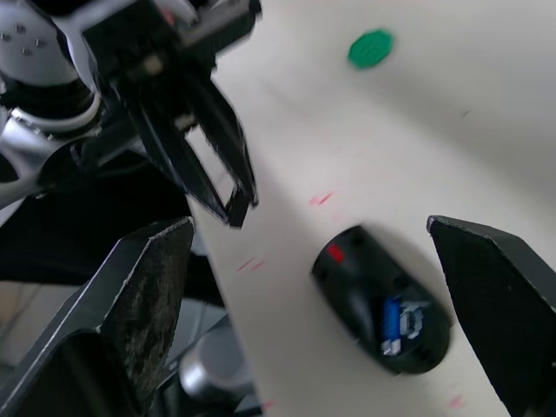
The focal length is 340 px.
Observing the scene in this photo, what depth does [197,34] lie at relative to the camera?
0.15 m

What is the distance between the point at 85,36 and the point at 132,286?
0.12 m

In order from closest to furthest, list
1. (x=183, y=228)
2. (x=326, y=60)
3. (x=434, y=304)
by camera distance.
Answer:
1. (x=183, y=228)
2. (x=434, y=304)
3. (x=326, y=60)

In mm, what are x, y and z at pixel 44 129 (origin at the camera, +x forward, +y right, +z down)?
(268, -183, -60)

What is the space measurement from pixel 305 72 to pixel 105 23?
278mm

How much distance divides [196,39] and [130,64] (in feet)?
0.10

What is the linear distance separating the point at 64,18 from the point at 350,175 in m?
0.22

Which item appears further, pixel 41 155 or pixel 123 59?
pixel 41 155

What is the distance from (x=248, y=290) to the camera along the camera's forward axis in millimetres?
306

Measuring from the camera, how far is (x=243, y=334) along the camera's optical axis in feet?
0.95

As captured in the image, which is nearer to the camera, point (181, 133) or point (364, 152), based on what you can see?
point (181, 133)

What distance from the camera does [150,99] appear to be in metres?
0.15

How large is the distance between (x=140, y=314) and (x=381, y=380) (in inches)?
8.01

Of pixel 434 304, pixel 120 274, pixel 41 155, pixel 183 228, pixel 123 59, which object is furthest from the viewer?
pixel 41 155

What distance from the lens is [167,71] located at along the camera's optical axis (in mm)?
149

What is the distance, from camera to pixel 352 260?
238 millimetres

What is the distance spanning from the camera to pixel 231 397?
39.9cm

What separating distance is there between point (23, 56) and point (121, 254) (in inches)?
9.17

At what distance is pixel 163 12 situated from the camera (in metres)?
0.14

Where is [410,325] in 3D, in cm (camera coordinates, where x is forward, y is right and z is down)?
(20.8, 8.1, 7.2)

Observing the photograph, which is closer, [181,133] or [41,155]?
[181,133]

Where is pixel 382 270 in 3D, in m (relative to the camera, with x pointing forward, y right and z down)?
(0.226, 0.070, 0.042)

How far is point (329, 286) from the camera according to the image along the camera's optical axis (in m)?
0.24
